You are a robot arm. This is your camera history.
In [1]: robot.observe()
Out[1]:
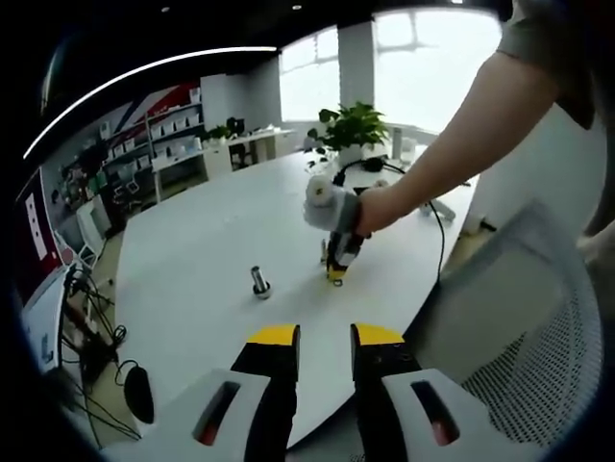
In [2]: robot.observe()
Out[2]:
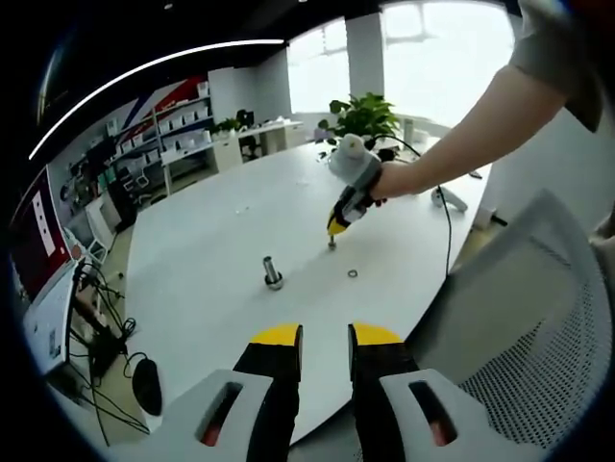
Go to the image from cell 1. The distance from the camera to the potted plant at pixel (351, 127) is 0.91 m.
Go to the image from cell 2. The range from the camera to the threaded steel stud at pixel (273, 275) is 0.36 m.
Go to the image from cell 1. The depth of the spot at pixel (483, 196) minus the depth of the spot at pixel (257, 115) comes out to -2.74 m.
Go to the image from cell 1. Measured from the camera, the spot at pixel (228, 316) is 0.33 m away.
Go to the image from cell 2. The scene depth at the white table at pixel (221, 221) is 0.59 m.
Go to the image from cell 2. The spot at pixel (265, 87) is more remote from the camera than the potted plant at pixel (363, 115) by 3.31 m.
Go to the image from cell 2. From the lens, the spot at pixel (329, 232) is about 0.40 m away.
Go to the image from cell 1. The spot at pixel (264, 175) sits 1.00 m from the camera.
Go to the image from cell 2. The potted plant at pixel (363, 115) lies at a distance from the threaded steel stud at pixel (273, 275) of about 0.87 m.
